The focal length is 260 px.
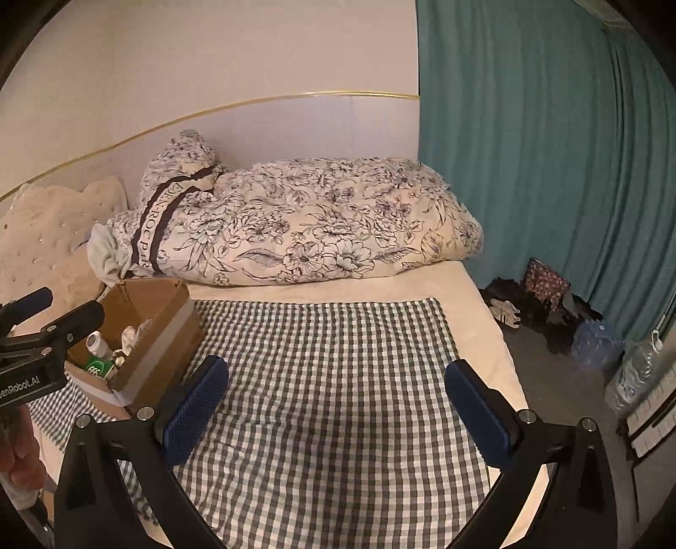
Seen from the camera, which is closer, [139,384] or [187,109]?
[139,384]

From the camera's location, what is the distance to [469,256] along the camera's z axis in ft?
2.509

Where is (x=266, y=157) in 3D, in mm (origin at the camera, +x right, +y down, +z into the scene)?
(-372, -659, 1211)

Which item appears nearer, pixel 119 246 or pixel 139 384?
pixel 139 384

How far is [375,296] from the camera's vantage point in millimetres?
631

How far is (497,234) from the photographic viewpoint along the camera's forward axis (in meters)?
1.355

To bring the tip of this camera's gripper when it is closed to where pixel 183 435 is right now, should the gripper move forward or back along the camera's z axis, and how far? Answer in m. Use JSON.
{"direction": "back", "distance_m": 0.063}

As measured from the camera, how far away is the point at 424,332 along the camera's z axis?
507mm

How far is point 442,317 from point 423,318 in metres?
0.041

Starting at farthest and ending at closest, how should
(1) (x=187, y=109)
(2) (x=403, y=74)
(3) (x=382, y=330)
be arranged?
(1) (x=187, y=109) > (2) (x=403, y=74) > (3) (x=382, y=330)

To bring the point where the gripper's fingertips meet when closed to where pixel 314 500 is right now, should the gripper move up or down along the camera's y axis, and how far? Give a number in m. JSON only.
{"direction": "down", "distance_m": 0.247}

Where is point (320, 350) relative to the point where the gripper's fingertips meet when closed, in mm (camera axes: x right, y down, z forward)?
(-34, 93, 368)

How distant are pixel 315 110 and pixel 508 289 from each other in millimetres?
1578

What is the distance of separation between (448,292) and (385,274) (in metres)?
0.175

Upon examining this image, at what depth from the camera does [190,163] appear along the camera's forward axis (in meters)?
0.836

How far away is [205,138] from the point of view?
3.780 ft

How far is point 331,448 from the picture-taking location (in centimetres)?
32.7

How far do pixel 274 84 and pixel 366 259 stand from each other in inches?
41.55

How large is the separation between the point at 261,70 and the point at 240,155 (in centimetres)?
48.9

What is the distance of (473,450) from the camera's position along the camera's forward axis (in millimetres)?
288

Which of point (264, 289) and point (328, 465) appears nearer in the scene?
point (328, 465)

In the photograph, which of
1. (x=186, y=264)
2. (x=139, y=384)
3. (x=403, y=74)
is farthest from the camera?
(x=403, y=74)

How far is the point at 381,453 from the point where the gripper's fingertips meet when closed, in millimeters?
285

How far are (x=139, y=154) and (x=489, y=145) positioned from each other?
2.124m

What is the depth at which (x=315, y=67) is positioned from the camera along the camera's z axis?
932 mm

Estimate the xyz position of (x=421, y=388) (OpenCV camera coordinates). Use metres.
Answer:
(0.142, 0.178, 0.401)

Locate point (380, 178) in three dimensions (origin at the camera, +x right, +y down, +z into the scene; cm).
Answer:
(13.6, -33.8, 78.7)
